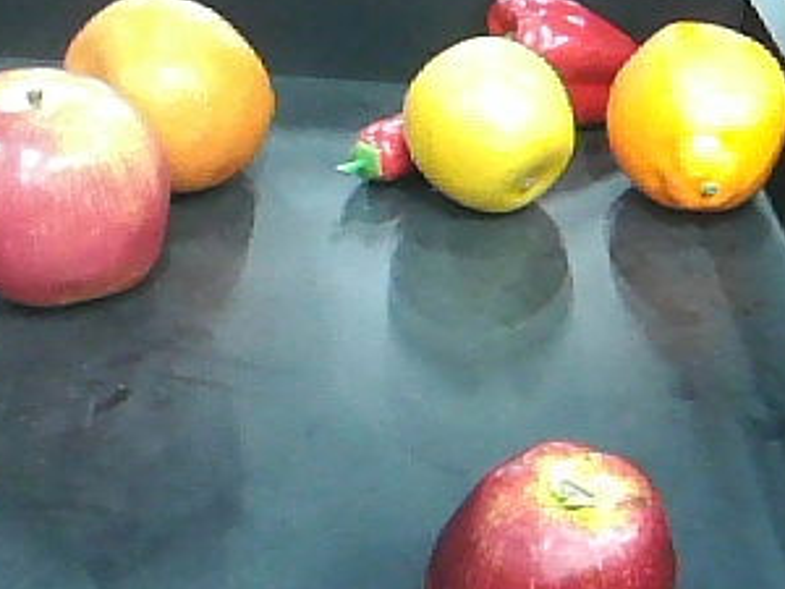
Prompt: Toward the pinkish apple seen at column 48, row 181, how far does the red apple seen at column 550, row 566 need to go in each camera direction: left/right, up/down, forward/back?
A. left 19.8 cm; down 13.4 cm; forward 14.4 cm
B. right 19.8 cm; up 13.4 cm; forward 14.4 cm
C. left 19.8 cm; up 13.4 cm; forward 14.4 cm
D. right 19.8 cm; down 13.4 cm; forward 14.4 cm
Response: C

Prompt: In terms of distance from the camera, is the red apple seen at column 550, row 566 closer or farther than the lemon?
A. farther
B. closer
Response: B

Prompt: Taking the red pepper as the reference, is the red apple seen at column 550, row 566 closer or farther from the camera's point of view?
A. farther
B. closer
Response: B

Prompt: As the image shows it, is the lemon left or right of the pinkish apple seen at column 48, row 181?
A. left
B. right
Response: B

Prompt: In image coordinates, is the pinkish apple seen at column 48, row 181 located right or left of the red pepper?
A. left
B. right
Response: A

